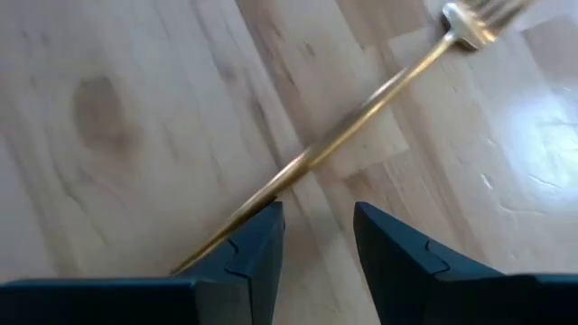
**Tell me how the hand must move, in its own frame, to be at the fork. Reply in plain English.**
7.4 cm right, 7.1 cm up and 5.2 cm forward from the fingertips.

